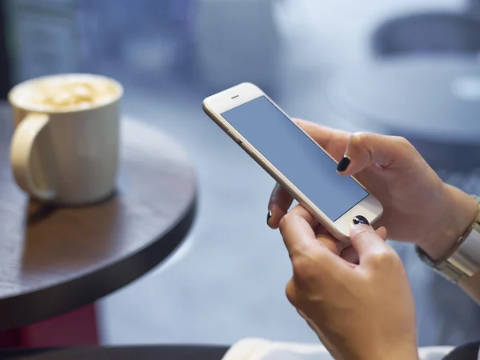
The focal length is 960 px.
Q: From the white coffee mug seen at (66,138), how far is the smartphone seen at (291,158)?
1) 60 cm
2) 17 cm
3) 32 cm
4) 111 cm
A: 2)
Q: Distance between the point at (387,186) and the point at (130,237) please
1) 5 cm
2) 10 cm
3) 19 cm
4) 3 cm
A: 3)
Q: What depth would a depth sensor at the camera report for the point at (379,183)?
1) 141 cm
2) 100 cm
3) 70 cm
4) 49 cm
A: 3)
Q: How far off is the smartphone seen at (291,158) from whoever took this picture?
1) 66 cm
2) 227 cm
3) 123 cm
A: 1)
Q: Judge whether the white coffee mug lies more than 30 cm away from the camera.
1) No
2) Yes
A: 2)
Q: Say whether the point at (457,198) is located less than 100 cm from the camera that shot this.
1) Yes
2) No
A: 1)
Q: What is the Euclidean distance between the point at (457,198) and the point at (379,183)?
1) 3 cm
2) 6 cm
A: 2)
